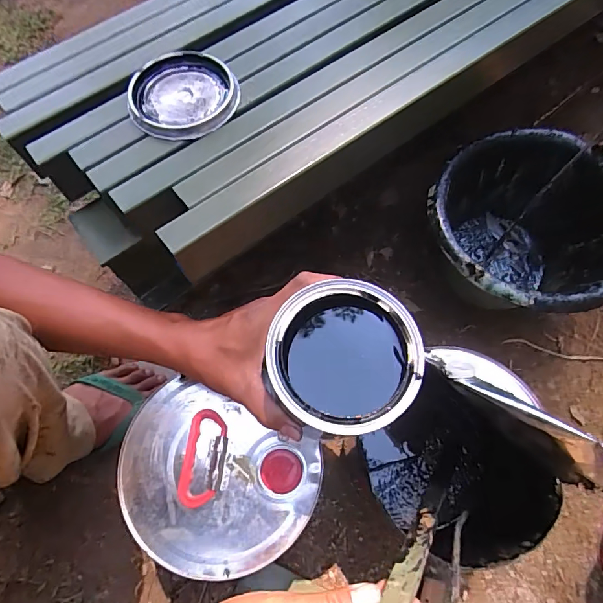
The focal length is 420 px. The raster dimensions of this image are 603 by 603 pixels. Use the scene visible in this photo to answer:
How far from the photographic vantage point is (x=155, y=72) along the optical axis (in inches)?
16.02

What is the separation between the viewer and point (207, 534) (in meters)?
0.371

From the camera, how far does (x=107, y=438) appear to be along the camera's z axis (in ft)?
1.811

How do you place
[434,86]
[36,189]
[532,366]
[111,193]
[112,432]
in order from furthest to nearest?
[36,189] → [532,366] → [112,432] → [434,86] → [111,193]

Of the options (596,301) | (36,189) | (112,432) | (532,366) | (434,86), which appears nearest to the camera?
(434,86)

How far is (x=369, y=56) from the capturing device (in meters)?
0.424

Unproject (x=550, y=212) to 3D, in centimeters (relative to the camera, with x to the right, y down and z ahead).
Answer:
(36.7, -13.1, 61.8)

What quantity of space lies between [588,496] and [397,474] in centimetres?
24.9

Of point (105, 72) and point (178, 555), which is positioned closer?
point (178, 555)

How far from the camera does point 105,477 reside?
1.890ft

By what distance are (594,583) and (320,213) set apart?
62.0cm

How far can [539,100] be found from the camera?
810 mm

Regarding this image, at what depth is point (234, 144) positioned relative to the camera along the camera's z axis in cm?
38.0

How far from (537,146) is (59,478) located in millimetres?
789

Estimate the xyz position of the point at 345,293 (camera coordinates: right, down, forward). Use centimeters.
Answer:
(3.3, -0.6, 31.5)

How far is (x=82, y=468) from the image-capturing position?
0.571 metres

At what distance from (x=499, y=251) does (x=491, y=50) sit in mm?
316

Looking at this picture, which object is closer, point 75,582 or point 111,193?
point 111,193

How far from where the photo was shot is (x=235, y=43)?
432 millimetres

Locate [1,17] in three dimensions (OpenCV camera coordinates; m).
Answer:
(-0.648, -0.613, 0.919)

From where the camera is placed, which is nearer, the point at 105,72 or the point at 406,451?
the point at 105,72

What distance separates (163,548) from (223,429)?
110mm

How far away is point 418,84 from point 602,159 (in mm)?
307
